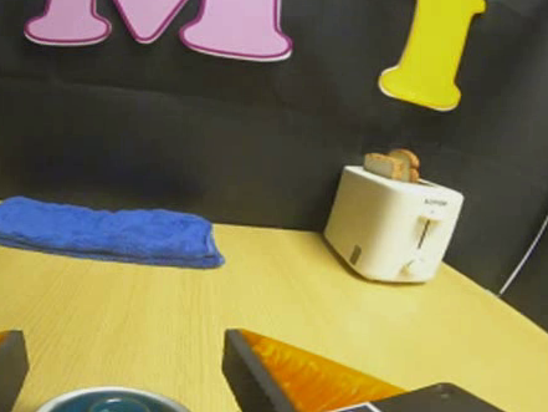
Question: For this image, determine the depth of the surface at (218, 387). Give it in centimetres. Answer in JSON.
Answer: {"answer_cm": 28.1}

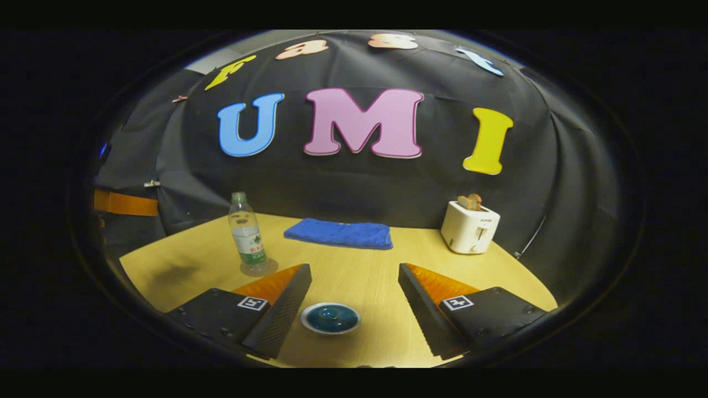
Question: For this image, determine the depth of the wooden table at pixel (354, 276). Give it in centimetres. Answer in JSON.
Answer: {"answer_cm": 37.9}

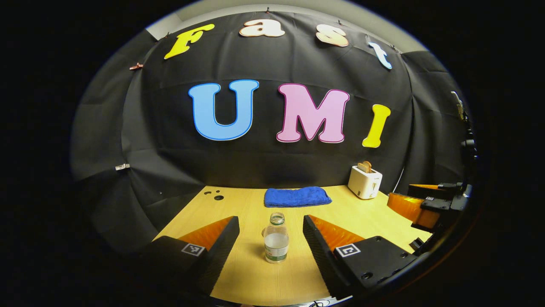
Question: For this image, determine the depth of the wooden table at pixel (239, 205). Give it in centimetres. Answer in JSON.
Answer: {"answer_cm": 60.5}

